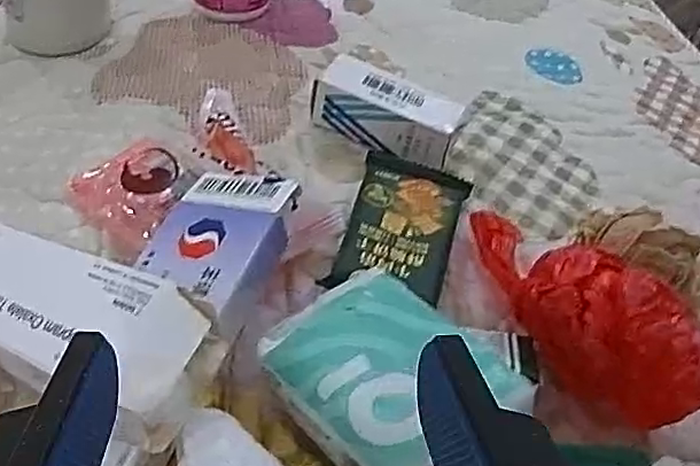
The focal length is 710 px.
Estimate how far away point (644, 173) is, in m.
0.358
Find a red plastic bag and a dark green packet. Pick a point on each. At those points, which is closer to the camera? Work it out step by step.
Red plastic bag: at (616, 336), depth: about 22.0 cm
Dark green packet: at (405, 212), depth: about 30.1 cm
Comparison: 22.0 < 30.1
Closer: red plastic bag
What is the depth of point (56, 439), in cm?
8.8
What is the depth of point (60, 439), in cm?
8.9
